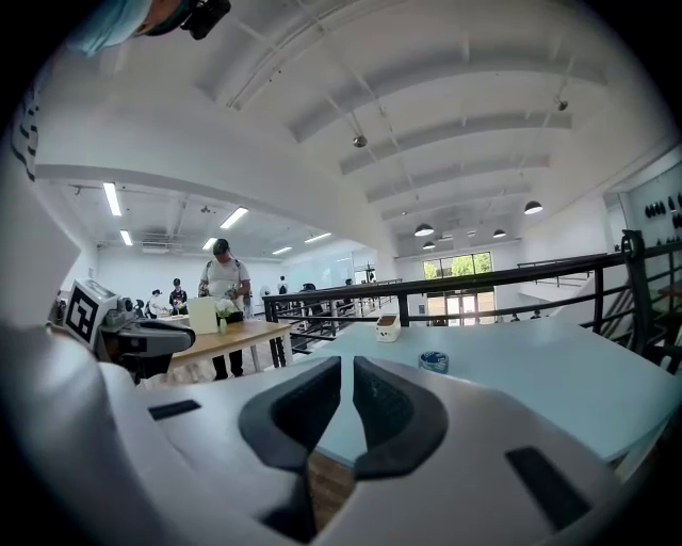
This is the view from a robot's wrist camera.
camera to the point at (248, 192) distance pls
[feet] -> The camera is 5.5 feet from the point at (248, 192).
is the point at (477, 166) behind the point at (394, 142) depth-wise
Reply YES or NO. -> YES
i need the depth for the point at (438, 154)
[feet] -> Estimated at 10.1 feet.
Guess how far the point at (346, 256) is from the lens. [feet] -> 19.0 feet.
From where the camera sits, does the point at (304, 161) lie nearer than the point at (440, 162)? Reply YES or NO. -> YES
Give me the direct distance from the point at (304, 161) to the point at (438, 154). [feet] -> roughly 10.6 feet
